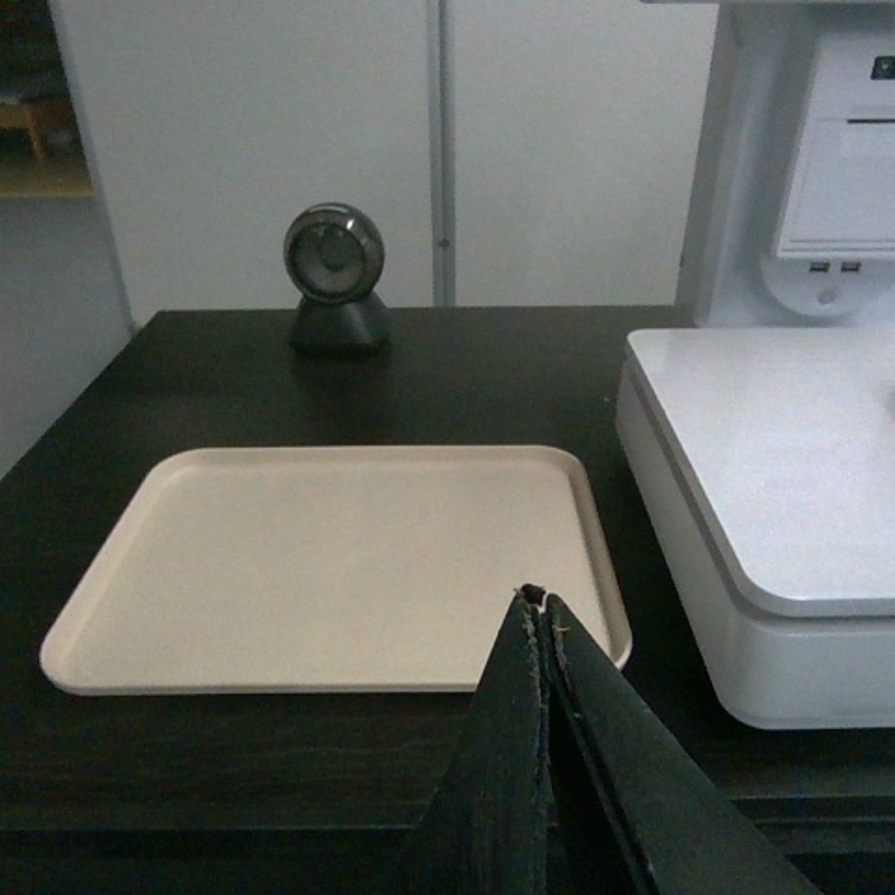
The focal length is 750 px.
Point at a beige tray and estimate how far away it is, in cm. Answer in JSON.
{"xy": [260, 569], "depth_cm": 45.3}
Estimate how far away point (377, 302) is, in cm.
73.9
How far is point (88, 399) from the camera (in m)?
0.649
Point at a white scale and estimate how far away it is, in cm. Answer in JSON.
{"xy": [836, 107], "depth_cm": 49.4}
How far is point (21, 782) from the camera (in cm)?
33.5
